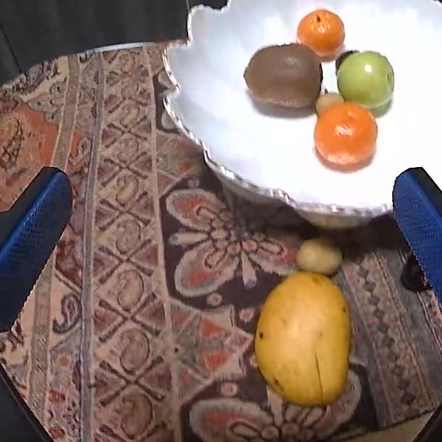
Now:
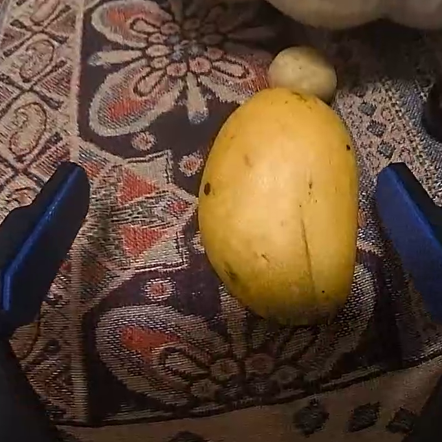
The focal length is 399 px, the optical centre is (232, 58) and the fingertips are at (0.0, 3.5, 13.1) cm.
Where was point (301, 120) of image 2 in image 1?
[316, 298]
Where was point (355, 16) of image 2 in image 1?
[354, 225]
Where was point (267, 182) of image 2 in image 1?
[296, 334]
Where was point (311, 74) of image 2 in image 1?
[324, 259]
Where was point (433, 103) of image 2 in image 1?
[408, 268]
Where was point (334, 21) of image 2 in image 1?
[342, 227]
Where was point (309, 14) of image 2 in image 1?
[324, 225]
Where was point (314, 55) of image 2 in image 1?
[327, 244]
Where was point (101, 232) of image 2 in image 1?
[190, 357]
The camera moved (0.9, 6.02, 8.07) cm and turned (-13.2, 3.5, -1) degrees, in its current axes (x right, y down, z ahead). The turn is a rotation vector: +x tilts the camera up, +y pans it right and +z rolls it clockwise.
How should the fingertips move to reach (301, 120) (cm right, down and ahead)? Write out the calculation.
Same point in image 1: (316, 298)
Lens distortion: too large to triangulate
Estimated depth ≈ 11.6 cm
Right of the camera = (x - centre x) * depth / focal length = (301 - 232) * 11.6 / 399 = 2.0 cm
Down from the camera = (y - centre y) * depth / focal length = (120 - 58) * 11.6 / 399 = 1.8 cm
From the fingertips = (right, down, depth) - fingertips = (2.0, 1.8, 11.6) - (0.0, 3.5, 13.1) = (2.0, -1.7, -1.5) cm
Between the fingers? no
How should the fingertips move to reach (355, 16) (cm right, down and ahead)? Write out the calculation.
Same point in image 1: (354, 225)
Lens distortion: too large to triangulate
Estimated depth ≈ 13.9 cm
Right of the camera ≈ 4.5 cm
Down from the camera ≈ -1.5 cm
From the fingertips = (right, down, depth) - fingertips = (4.5, -1.5, 13.9) - (0.0, 3.5, 13.1) = (4.5, -5.0, 0.8) cm
Between the fingers? no
